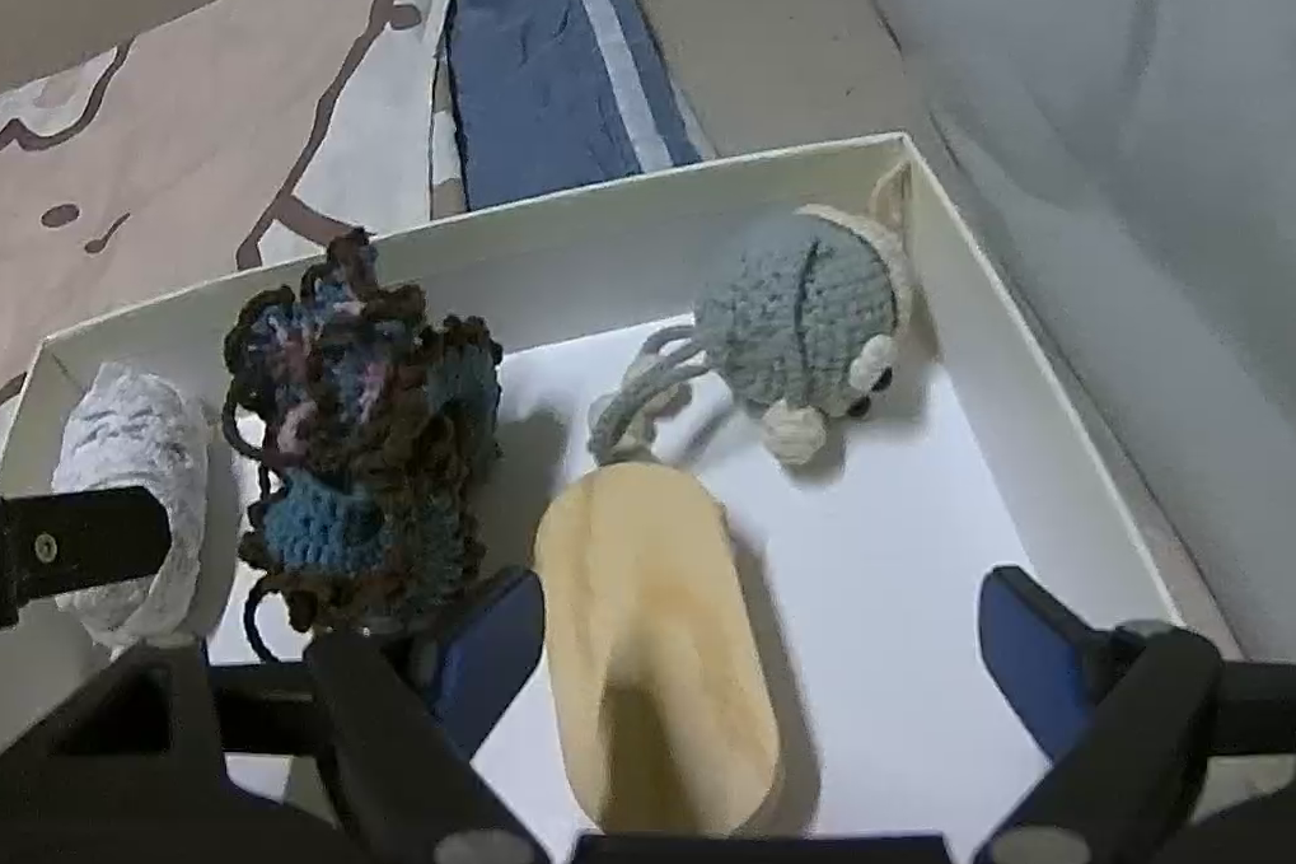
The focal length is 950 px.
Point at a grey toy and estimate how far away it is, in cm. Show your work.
Position in the image: (801, 318)
Edge pixels: (698, 302), (826, 419)
Apparent span = √((826 - 698)² + (419 - 302)²) = 173 px
True span ≈ 4.3 cm
Depth = focal length × true span / apparent span = 950 × 4.3 / 173 = 23.6 cm
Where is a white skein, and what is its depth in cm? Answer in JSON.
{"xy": [130, 433], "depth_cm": 21.3}
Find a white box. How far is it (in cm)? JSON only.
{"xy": [972, 467], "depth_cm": 23.9}
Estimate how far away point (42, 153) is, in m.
0.38
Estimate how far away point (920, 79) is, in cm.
34.7
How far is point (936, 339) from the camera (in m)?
0.26
